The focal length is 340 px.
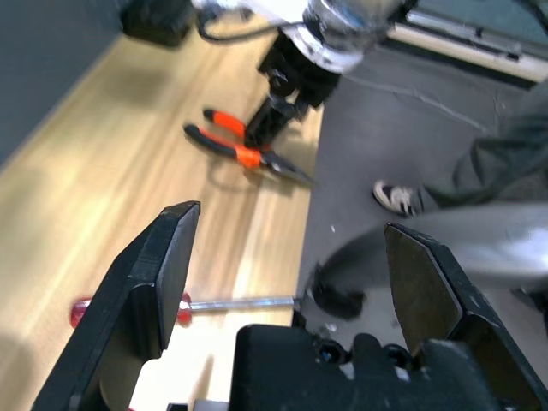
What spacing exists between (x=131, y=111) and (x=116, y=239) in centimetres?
17.6

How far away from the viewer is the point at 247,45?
0.535m

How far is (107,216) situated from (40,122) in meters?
0.125

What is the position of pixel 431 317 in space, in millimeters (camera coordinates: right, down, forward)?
(44, 30, 91)

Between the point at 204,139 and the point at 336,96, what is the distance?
1.255 metres

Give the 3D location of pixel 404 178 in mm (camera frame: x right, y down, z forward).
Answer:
(510, -111, 1278)

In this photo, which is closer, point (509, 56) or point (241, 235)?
point (241, 235)

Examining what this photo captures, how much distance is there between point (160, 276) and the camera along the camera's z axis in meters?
0.083

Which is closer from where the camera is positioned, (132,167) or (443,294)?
(443,294)

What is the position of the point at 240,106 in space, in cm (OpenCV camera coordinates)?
(-4.0, -13.4, 44.6)

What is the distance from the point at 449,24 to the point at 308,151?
187.6 cm

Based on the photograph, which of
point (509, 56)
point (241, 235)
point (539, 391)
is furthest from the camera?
point (509, 56)

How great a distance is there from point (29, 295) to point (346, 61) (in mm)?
318

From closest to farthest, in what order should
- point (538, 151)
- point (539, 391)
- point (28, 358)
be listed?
point (539, 391), point (28, 358), point (538, 151)

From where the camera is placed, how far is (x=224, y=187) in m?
0.362

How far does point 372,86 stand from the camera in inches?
62.06

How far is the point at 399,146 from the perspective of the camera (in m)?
1.379

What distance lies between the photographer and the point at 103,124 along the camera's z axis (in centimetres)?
38.8

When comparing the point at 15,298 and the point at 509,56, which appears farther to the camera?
the point at 509,56

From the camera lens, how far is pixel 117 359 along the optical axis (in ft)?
0.232

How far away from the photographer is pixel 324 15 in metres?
0.242

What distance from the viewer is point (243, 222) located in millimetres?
340

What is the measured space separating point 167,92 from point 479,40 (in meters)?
1.977
